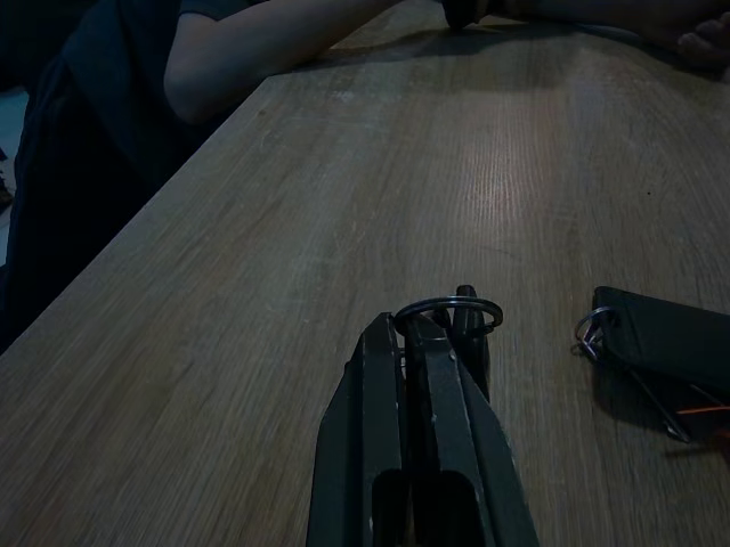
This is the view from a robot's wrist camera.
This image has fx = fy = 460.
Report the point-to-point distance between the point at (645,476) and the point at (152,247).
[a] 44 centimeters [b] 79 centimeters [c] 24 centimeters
[c] 24 centimeters

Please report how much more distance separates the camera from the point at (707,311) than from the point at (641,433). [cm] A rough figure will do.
3 centimeters

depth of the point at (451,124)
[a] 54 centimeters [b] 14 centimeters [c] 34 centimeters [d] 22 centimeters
[c] 34 centimeters

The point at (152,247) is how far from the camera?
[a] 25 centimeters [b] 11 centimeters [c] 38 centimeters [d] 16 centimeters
[a] 25 centimeters

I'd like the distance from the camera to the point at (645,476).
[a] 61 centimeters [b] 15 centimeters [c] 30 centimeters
[b] 15 centimeters

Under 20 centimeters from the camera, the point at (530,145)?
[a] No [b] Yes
[a] No

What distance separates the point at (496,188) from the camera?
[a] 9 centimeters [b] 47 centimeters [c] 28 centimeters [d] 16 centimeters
[c] 28 centimeters

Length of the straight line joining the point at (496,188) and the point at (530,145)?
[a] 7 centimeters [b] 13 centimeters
[a] 7 centimeters

